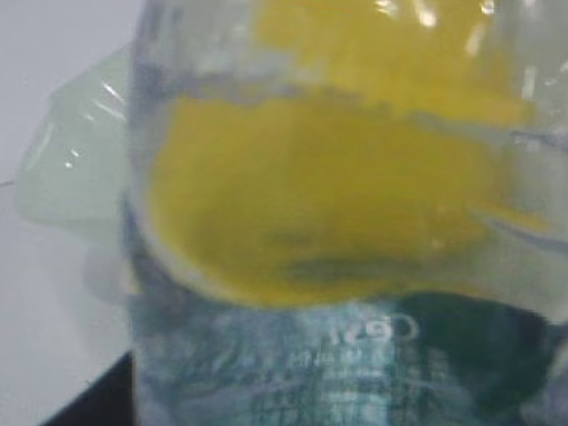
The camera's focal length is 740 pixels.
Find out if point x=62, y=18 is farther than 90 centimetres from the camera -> no
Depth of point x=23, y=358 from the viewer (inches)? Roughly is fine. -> 8 inches
